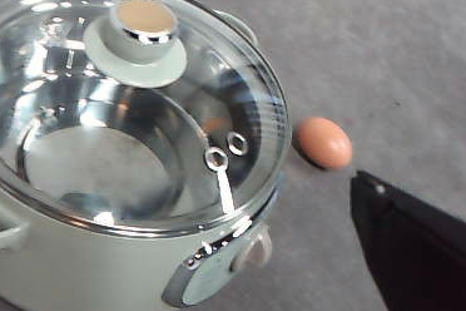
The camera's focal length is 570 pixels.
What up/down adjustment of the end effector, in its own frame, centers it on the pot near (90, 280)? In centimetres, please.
15.9 centimetres down
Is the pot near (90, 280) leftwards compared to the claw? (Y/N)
Y
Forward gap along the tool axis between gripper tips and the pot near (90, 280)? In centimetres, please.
About 16.0 centimetres
